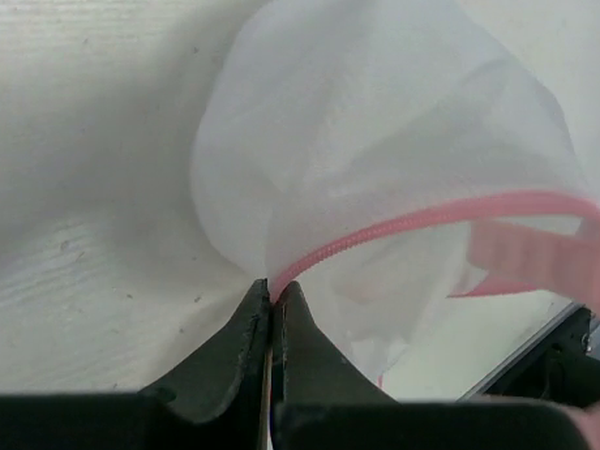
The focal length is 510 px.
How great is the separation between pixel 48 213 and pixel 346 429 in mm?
182

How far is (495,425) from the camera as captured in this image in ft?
0.11

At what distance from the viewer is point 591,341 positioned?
1.994ft

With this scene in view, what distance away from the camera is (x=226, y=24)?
215 millimetres

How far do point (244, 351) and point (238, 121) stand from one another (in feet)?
0.49

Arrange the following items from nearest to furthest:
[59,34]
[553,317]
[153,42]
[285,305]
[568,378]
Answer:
[285,305]
[59,34]
[153,42]
[568,378]
[553,317]

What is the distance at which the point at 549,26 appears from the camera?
0.40 m

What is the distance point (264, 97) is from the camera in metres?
0.23

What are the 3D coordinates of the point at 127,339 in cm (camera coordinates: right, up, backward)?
(-7.4, -4.9, -22.0)

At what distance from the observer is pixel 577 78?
449mm

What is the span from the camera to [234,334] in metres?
0.10

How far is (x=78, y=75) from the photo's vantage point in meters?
0.18

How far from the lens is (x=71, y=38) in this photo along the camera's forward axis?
178mm

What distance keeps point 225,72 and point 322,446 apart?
0.678ft

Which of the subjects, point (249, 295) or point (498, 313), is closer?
point (249, 295)

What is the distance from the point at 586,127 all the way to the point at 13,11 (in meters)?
0.49

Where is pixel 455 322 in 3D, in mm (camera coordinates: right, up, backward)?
(123, -77, -400)

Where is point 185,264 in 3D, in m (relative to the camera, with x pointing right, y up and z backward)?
(-0.051, -0.017, -0.230)

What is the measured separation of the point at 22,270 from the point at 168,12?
0.368 ft

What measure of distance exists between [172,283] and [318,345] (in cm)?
14.4

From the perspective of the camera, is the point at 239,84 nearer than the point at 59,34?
No

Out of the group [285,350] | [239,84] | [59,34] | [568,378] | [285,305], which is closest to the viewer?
[285,350]

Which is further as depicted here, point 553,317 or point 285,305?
point 553,317
